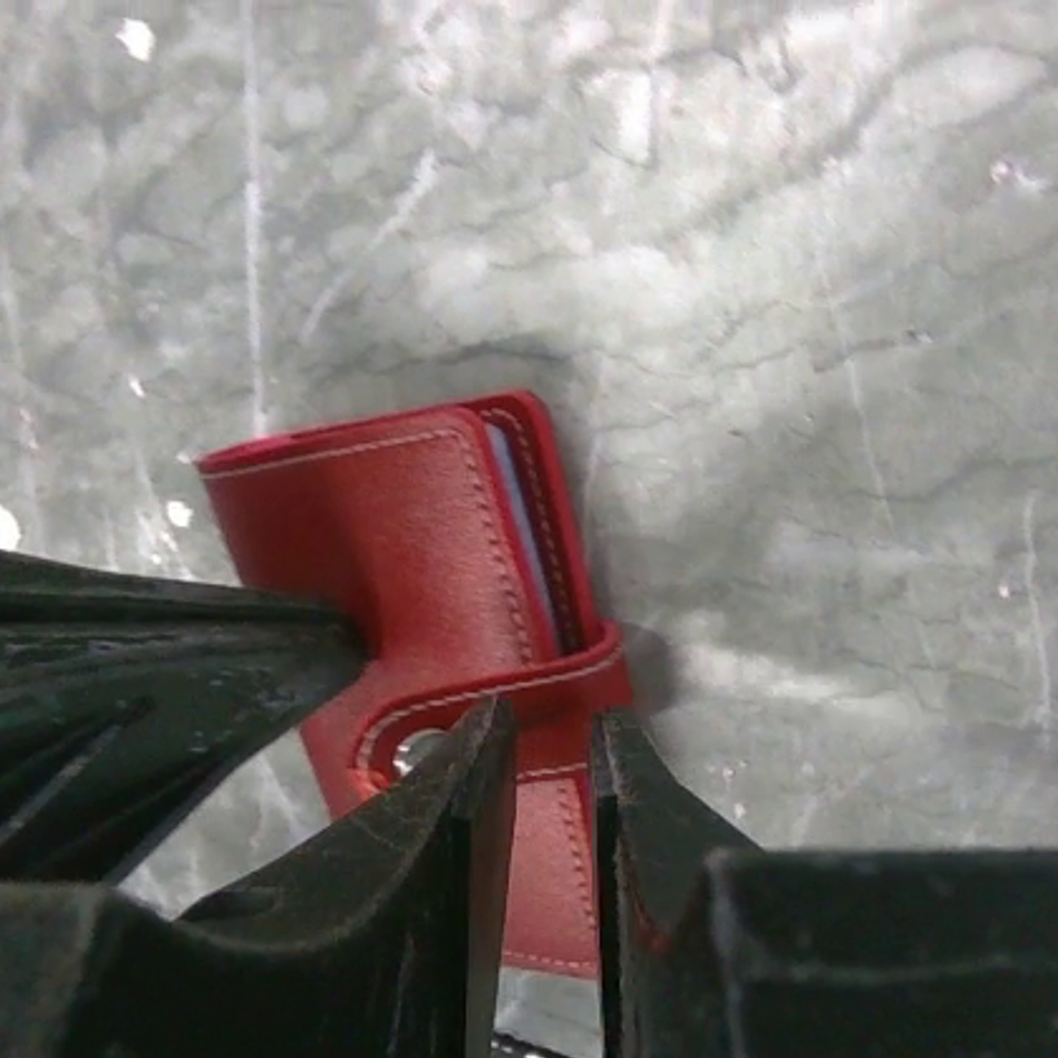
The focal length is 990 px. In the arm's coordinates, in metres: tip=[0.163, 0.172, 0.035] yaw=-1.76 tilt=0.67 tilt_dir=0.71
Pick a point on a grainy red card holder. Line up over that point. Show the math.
Grainy red card holder: pixel (424, 517)
Spot straight below the gripper: (629, 657)
Offset right in the image ≈ -0.034 m
Offset up in the image ≈ 0.021 m
Image right, in the arm's axes = (cos(yaw), sin(yaw)) = (cos(-1.76), sin(-1.76)) = (-0.188, -0.982)
Image up, in the arm's axes = (-sin(yaw), cos(yaw)) = (0.982, -0.188)
Move = offset right × image right + offset up × image up = -0.034 × (-0.188, -0.982) + 0.021 × (0.982, -0.188) = (0.027, 0.029) m
Goal = tip + move = (0.163, 0.172) + (0.027, 0.029) = (0.190, 0.201) m
Distance to move = √(0.027² + 0.029²) = 0.040 m
Lined up before the move (within 0.02 m)? 0.040 ≥ 0.02, so no
